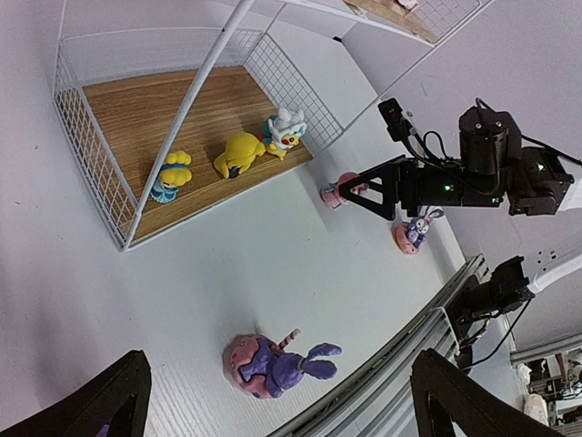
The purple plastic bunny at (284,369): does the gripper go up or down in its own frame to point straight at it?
down
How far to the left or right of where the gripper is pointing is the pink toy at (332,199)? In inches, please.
right by 2.7 inches
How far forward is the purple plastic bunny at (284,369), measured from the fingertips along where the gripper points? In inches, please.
around 3.8 inches
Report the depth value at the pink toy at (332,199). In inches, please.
around 16.9 inches
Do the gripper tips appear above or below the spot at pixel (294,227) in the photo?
below
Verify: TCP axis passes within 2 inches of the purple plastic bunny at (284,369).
no
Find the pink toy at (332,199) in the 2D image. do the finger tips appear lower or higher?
lower
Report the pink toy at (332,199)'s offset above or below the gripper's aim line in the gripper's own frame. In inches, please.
down by 3.1 inches
